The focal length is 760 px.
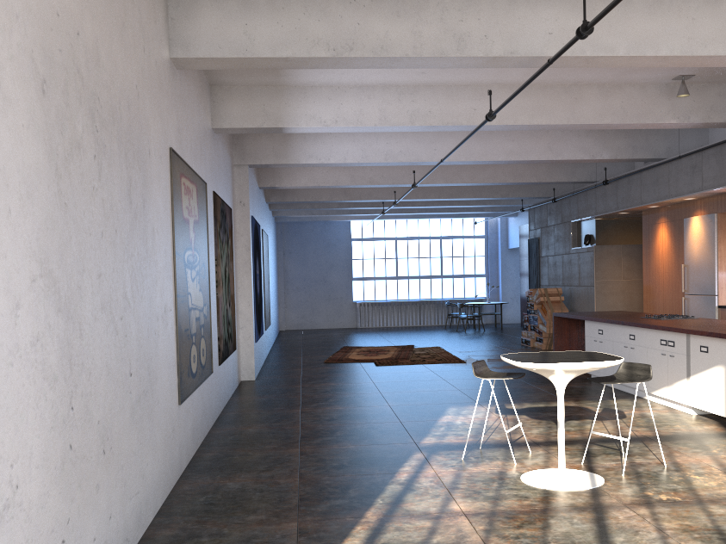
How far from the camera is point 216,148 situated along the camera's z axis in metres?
9.80

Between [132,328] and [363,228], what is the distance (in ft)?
69.2

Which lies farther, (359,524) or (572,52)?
(572,52)

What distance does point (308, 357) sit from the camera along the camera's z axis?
51.7 ft

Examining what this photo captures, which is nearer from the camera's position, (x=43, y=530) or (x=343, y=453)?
(x=43, y=530)

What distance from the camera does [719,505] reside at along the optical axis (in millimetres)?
5014

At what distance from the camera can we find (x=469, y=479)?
5.84 metres

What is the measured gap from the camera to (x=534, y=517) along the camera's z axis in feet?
16.0

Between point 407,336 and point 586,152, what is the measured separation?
30.2ft

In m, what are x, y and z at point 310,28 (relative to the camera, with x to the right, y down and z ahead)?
(-0.44, -2.05, 6.54)

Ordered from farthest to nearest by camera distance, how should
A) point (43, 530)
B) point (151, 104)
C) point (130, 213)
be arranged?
point (151, 104), point (130, 213), point (43, 530)

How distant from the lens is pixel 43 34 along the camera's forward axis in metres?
3.26

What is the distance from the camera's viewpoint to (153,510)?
5.10 meters

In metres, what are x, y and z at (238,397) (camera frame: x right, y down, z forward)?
(-1.73, 1.74, 10.50)

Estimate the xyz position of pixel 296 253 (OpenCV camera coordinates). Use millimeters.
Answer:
(-2200, -607, 25351)

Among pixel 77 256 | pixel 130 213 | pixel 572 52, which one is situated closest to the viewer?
pixel 77 256

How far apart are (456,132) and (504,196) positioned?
620 centimetres

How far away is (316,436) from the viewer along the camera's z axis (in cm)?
765

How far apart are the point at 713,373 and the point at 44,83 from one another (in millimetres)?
6912

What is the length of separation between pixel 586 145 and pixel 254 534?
983cm

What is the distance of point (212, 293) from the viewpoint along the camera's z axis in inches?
347

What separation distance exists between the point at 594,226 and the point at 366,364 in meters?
5.45

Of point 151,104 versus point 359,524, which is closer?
point 359,524
